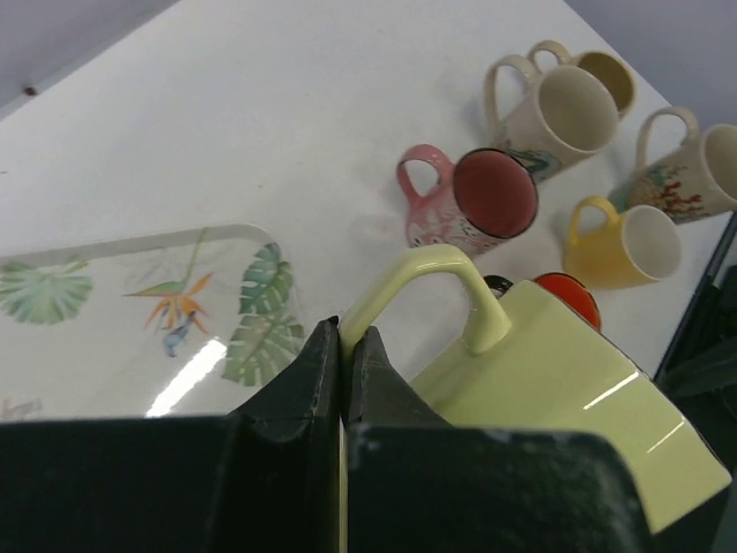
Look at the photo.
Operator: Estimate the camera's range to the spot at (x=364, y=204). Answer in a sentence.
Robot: The depth is 48.7 cm.
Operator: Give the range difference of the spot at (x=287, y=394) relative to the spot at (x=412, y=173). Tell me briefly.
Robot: -42.5 cm.
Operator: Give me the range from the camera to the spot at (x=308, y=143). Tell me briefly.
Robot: 48.4 cm or so.
